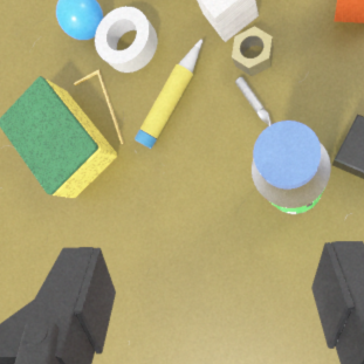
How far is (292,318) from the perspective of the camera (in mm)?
263

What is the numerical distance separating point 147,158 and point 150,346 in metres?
0.168

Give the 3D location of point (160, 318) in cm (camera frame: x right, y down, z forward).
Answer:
(-1.8, 12.0, 30.0)

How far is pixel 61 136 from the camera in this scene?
12.42 inches

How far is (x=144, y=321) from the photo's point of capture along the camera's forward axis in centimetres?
30.5

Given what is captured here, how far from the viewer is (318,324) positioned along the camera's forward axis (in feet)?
0.840

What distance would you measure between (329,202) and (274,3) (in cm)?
18.4

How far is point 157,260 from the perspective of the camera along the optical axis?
0.309 m

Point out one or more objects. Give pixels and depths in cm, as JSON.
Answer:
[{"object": "nut", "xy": [248, 42], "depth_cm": 29.9}, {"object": "bottle", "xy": [291, 166], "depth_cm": 15.1}, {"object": "cube", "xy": [226, 0], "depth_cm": 27.9}, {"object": "sponge", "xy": [56, 140], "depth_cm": 31.7}, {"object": "marker", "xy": [168, 98], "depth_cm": 30.8}]

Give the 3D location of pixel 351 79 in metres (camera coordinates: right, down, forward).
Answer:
(0.139, -0.085, 0.272)

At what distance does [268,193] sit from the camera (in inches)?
7.22

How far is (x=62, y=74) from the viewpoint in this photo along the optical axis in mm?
373

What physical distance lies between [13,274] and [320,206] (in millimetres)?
303

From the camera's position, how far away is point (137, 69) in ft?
1.121
